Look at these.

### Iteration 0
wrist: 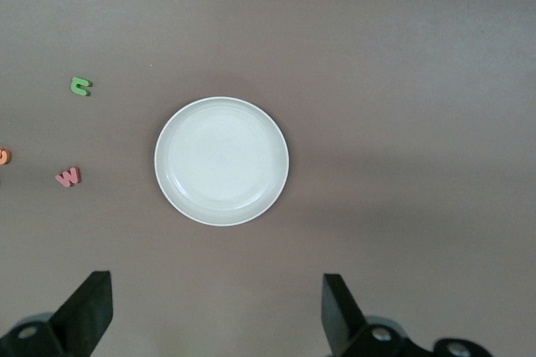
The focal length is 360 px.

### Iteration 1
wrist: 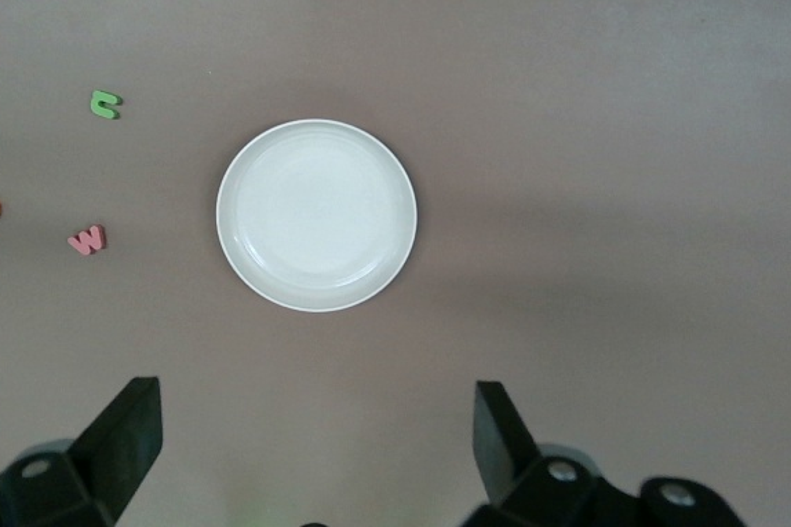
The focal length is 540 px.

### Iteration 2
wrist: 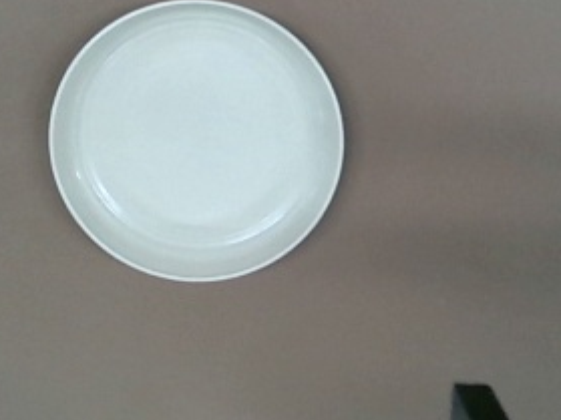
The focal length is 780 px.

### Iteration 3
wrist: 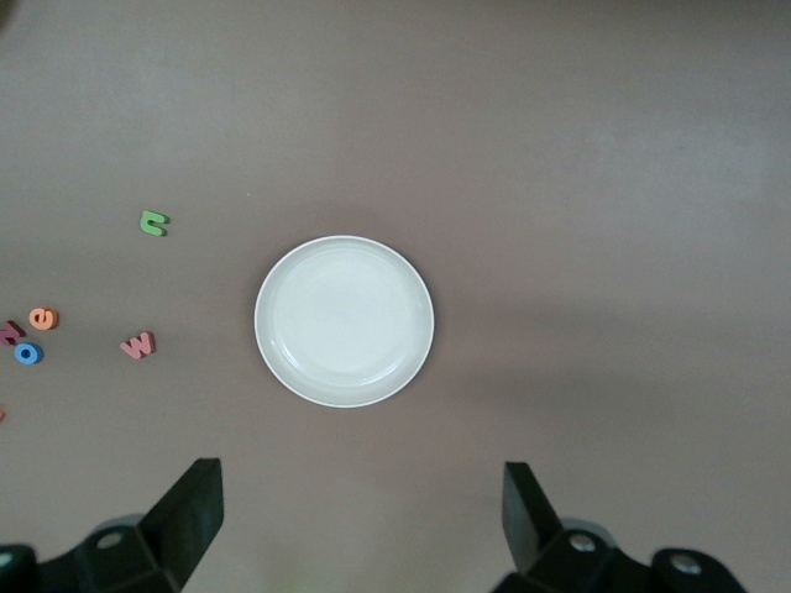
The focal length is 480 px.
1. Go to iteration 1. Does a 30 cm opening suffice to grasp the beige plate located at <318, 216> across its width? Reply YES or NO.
YES.
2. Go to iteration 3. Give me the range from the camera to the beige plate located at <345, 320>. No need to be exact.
55 cm.
